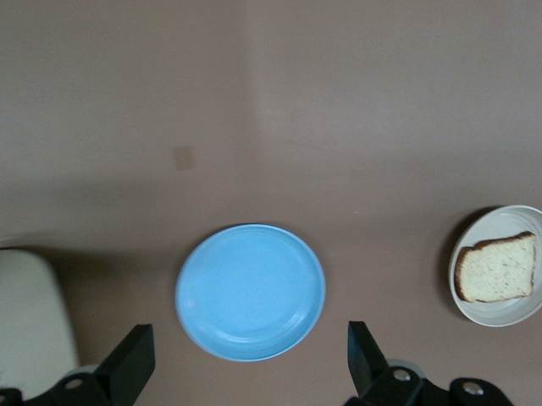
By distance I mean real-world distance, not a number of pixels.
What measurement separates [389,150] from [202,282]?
12.44 inches

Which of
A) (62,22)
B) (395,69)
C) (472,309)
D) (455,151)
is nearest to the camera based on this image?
(62,22)

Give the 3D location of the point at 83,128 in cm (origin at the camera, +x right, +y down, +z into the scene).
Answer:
(-23.0, -9.4, 39.4)

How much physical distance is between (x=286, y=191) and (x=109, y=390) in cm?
35.6

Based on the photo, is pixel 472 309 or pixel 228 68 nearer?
pixel 228 68

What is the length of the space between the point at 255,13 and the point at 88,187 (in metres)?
0.30

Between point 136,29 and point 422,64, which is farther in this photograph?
point 422,64

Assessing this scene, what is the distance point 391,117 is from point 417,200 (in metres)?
0.13

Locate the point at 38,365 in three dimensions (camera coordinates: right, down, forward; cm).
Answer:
(-24.8, 16.8, 34.3)

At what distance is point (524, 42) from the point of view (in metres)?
0.47

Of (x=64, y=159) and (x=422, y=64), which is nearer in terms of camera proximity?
(x=64, y=159)

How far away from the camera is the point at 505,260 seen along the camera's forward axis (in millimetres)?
508

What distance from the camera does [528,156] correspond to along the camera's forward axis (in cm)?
50.1

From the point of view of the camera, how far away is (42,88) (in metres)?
0.38

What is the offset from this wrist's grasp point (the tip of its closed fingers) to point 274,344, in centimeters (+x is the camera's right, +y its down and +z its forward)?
(1.2, 13.7, 30.7)

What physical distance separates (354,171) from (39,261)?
41.7 cm

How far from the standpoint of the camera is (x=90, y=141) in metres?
0.40

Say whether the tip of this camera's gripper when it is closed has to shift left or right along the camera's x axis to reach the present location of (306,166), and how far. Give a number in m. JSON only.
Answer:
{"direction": "right", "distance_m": 0.054}

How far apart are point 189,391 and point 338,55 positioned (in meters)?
0.52

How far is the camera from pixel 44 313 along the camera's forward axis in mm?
367

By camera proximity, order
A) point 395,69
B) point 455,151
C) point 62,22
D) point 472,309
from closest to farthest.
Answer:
point 62,22 < point 395,69 < point 455,151 < point 472,309

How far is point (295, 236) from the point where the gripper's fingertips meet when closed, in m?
0.28

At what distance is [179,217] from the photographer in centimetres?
43.2

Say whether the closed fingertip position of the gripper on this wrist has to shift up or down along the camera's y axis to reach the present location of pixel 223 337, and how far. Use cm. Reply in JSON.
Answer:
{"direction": "down", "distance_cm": 12.3}

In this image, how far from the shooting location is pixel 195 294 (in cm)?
44.0

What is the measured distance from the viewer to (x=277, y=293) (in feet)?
1.52

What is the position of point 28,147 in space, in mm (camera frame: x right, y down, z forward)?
(-293, -71, 388)
